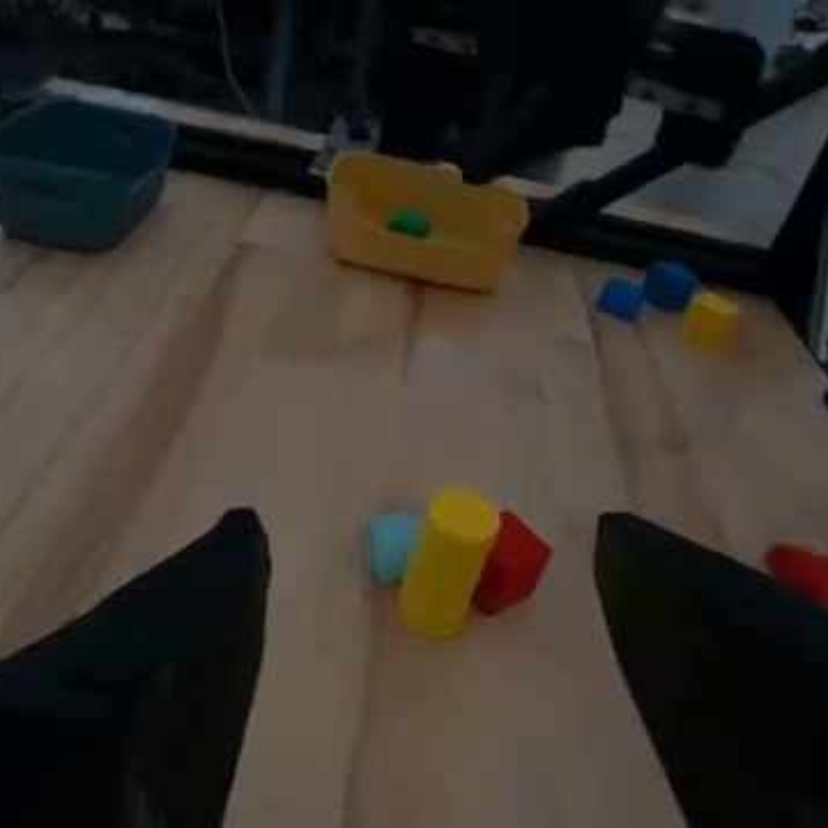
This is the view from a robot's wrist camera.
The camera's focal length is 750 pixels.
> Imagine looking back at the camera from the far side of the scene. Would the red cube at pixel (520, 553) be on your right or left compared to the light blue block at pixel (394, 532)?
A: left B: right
A: left
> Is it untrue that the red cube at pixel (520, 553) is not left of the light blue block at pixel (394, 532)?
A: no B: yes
A: no
